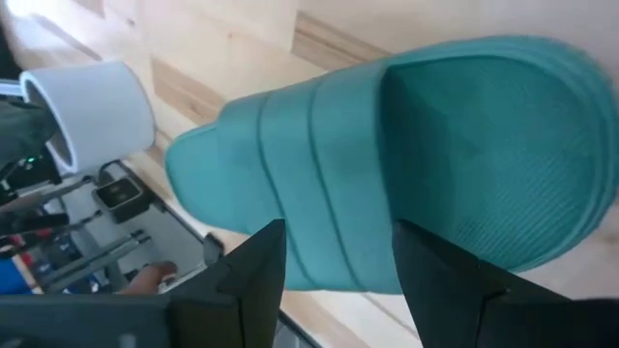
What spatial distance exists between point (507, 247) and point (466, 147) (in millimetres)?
42

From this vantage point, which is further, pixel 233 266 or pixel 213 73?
pixel 213 73

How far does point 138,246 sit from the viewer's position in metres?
3.255

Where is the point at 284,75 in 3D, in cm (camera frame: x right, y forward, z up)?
(-1.5, 18.8, 6.0)

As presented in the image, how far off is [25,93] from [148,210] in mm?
177

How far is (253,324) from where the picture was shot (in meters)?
0.067

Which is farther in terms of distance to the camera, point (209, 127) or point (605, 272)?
point (209, 127)

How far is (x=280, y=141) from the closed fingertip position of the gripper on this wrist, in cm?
4.7

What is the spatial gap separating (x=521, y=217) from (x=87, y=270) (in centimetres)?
357.4

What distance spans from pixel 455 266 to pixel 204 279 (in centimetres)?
5.4

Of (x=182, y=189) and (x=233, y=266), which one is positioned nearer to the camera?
(x=233, y=266)

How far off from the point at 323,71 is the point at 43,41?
47.1 centimetres

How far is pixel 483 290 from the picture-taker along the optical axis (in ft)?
0.197

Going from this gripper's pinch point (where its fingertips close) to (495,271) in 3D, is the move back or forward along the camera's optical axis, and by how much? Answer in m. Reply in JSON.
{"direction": "back", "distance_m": 0.042}

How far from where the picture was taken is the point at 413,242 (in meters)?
0.088

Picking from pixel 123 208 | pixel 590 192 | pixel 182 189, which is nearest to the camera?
pixel 590 192

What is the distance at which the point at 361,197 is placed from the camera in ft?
0.403

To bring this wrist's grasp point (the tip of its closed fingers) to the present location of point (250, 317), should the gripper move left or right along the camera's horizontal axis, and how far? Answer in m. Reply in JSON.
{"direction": "left", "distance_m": 0.023}

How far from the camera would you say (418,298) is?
8.6cm

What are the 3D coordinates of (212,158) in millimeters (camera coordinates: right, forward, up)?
(-69, 222, 12)

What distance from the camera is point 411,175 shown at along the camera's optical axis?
0.130 meters

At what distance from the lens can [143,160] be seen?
37.1cm

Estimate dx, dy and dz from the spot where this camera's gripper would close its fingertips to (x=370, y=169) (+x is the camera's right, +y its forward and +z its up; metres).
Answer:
(0.012, 0.008, 0.021)

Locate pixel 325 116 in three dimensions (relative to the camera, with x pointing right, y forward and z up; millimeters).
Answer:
(6, 120, 23)

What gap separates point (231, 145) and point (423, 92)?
0.291 ft

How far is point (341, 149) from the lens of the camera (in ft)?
0.393

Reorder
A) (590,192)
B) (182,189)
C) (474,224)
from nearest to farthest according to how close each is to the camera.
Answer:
(590,192) → (474,224) → (182,189)
